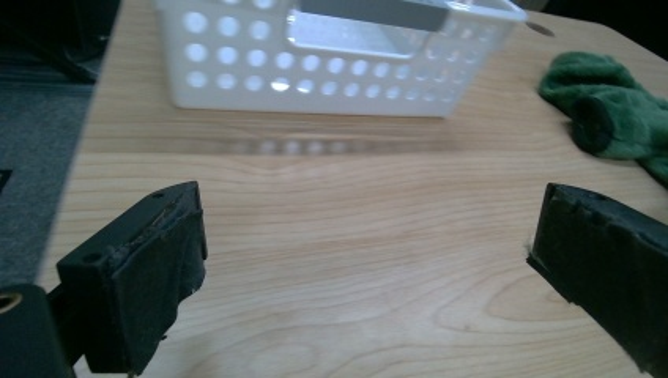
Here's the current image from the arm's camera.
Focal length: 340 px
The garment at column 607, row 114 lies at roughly 28.0 centimetres from the camera.
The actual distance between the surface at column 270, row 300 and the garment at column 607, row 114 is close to 30.9 centimetres.
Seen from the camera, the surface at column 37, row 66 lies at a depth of 112.6 centimetres.
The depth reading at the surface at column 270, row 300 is 13.5 centimetres.
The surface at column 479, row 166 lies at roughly 23.1 centimetres from the camera.
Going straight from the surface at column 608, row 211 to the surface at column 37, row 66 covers 153.9 centimetres.
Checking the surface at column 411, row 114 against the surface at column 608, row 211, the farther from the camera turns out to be the surface at column 411, row 114.
